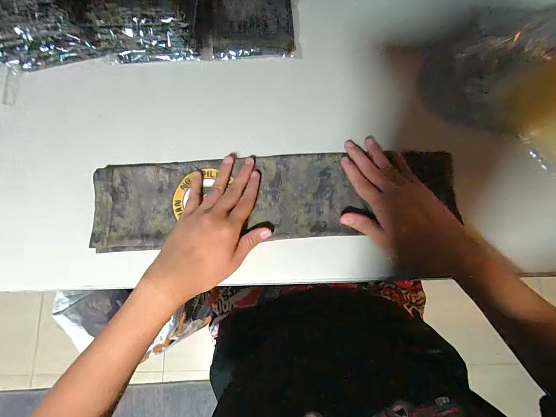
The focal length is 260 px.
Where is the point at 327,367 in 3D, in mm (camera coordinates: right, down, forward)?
(90, 290, 467)

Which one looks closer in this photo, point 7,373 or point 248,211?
point 248,211

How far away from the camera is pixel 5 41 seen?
1.078 ft

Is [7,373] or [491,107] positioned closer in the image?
[491,107]

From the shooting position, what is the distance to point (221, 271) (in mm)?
298

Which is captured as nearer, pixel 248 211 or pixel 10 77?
pixel 248 211

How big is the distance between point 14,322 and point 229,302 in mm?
1567

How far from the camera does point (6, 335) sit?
4.230 feet

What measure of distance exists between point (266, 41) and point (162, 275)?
0.354 m

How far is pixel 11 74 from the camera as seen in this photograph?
0.370 meters

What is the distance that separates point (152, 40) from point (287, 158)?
23.8 cm

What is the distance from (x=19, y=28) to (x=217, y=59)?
9.45 inches

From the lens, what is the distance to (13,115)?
0.369m

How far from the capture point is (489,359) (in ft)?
1.925

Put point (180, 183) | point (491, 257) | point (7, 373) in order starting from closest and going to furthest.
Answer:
point (491, 257) → point (180, 183) → point (7, 373)

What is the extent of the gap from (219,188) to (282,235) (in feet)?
0.338

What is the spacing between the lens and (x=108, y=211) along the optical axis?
0.336 metres

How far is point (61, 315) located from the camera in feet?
1.893

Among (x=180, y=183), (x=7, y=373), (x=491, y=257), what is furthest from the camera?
(x=7, y=373)

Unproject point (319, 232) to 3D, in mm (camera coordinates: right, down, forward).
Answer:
(54, 31, 332)

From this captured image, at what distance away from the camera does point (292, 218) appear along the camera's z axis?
1.115 feet

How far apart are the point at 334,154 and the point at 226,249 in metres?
0.194

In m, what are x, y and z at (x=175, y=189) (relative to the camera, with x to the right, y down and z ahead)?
(-0.140, -0.026, 0.348)
